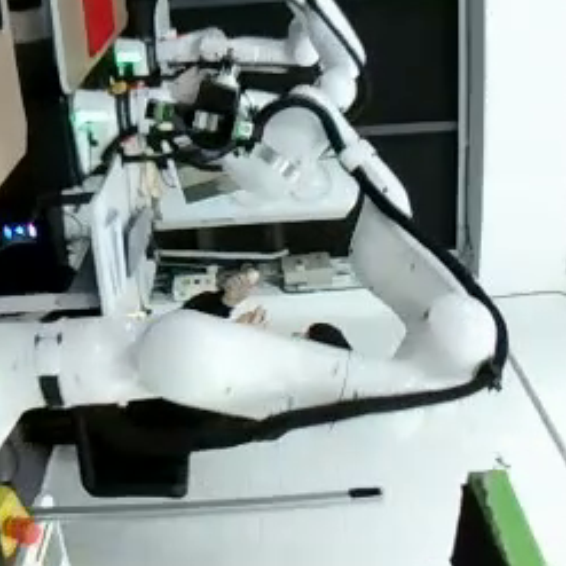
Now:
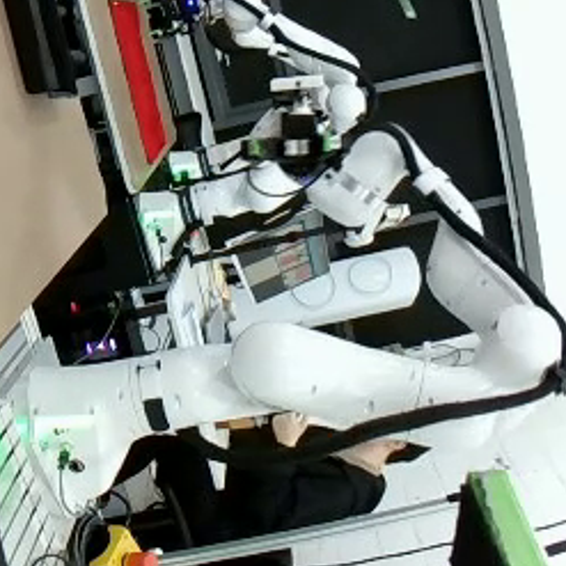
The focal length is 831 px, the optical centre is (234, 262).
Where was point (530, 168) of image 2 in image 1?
[487, 99]
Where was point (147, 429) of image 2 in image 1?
[40, 402]
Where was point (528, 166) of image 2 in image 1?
[485, 96]
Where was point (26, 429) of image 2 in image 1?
out of view
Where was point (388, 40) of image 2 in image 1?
out of view
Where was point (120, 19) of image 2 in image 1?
out of view
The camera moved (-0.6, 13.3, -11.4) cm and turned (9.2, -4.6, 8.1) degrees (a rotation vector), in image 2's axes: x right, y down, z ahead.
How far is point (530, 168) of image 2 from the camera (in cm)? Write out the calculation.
Same point in image 1: (487, 99)
Lens distortion: too large to triangulate
Depth ≈ 481.6 cm
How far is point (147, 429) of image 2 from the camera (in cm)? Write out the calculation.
Same point in image 1: (40, 402)
Lens distortion: small
Corrected for the turn = (40, 402) rotated by (-9.2, 4.6, -8.1) degrees = (134, 563)
Disparity in y = 563 - 429 = 134 px
Pixels from centre = 563 - 262 = 301 px
Depth = (focal length * move down - pixels from centre * move ahead) / disparity = (831 * 13.3 - 301 * (-11.4)) / 134 = (11052.3 - (-3431.4)) / 134 = 14483.7 / 134 = 108.1 cm
